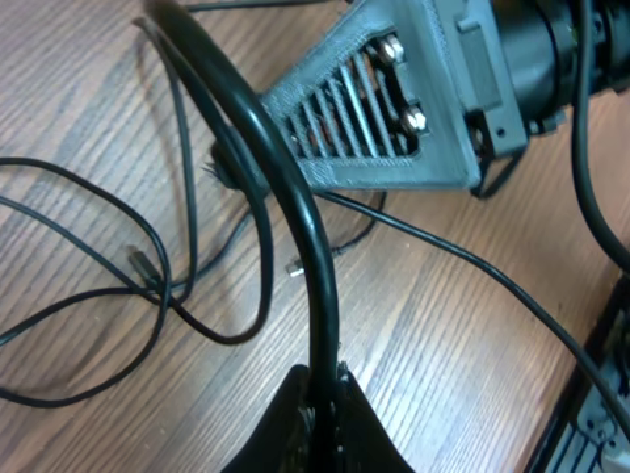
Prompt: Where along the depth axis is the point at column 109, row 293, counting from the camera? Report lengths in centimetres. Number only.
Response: 28.4

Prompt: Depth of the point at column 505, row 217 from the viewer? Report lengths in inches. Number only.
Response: 15.6

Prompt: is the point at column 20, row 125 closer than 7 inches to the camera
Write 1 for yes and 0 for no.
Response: 0

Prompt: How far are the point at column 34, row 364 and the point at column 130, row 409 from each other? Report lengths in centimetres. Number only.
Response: 6.6

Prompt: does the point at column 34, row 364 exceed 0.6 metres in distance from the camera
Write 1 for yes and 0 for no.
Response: 0

